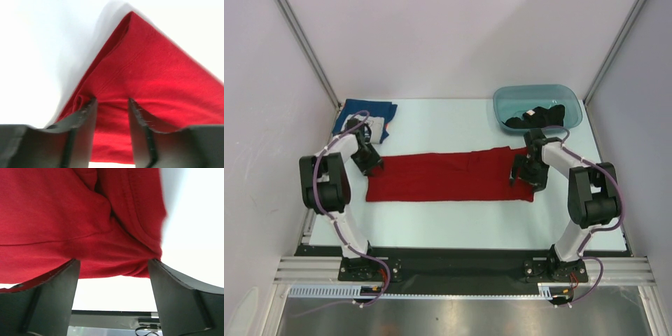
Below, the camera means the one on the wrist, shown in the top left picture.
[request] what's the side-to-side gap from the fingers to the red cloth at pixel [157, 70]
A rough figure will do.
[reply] 5 centimetres right
